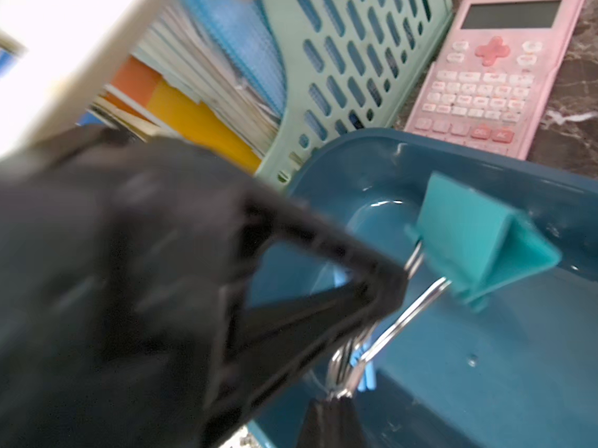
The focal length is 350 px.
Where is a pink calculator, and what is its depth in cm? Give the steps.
Position in the image: (486, 89)
Edges: (447, 36), (555, 76)
Size in pixels = sqrt((555 - 447)**2 + (76 - 36)**2) = 115 px
Real size ~ 8.0 cm
Distance from the camera = focal length * real size / size in pixels = 350 * 8.0 / 115 = 24.3 cm
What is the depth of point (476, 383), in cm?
19.1
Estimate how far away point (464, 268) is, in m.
0.114
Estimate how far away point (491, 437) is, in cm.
18.0
